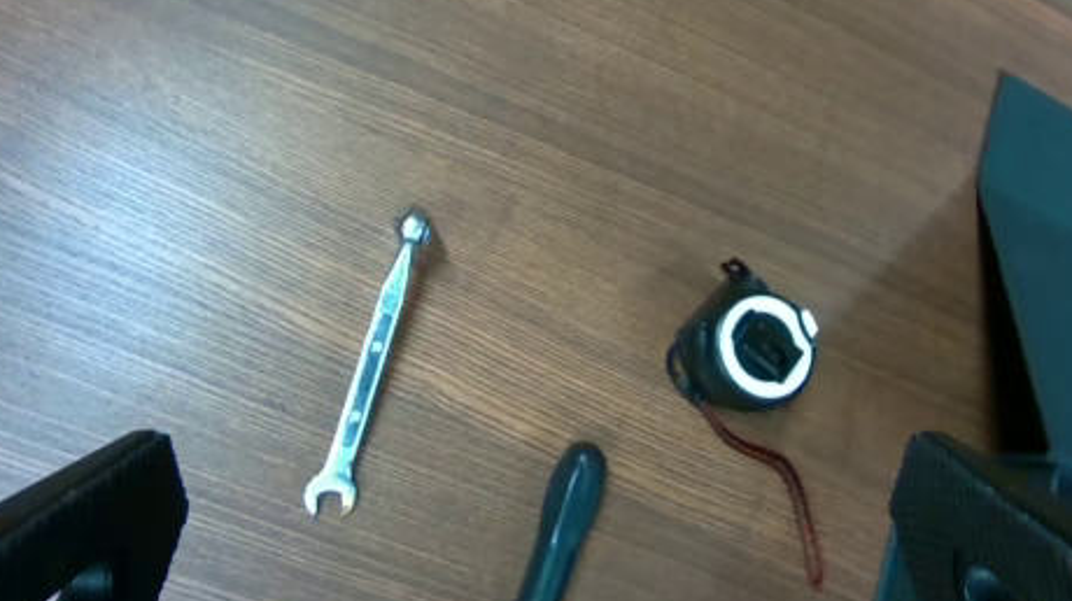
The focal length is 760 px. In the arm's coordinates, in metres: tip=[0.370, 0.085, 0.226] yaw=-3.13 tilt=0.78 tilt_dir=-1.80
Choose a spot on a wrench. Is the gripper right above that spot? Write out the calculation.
Wrench: at (334, 481)
Spot straight below the gripper: (410, 441)
Error right in the picture ≈ -0.029 m
Error up in the picture ≈ -0.015 m
Picture right, in the arm's axes = (cos(yaw), sin(yaw)) = (cos(-3.13), sin(-3.13)) = (-1.000, -0.012)
Picture up, in the arm's axes = (-sin(yaw), cos(yaw)) = (0.012, -1.000)
Move = error right * picture right + error up * picture up = -0.029 * (-1.000, -0.012) + (-0.015) * (0.012, -1.000) = (0.029, 0.015) m
Target = tip + move = (0.370, 0.085) + (0.029, 0.015) = (0.399, 0.100) m
Distance to move = sqrt(0.029^2 + 0.015^2) = 0.033 m
Lined up (within 0.02 m)? 0.033 >= 0.02, so no
